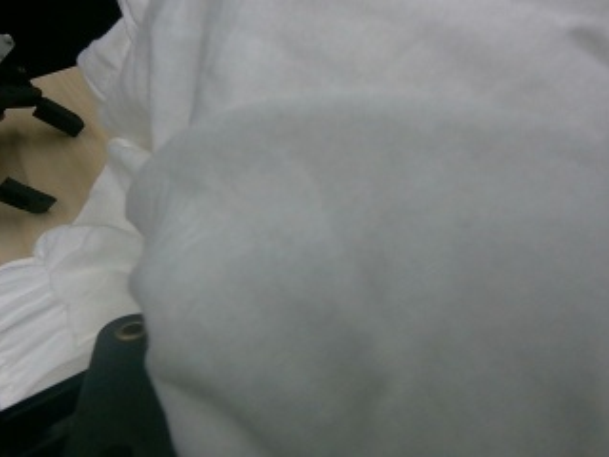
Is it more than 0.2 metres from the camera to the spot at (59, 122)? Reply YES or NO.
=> YES
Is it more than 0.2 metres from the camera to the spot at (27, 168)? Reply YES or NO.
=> YES
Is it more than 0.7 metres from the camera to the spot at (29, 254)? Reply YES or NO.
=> NO
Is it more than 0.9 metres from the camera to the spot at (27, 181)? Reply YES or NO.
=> NO
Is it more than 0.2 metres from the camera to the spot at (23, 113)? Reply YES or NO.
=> YES
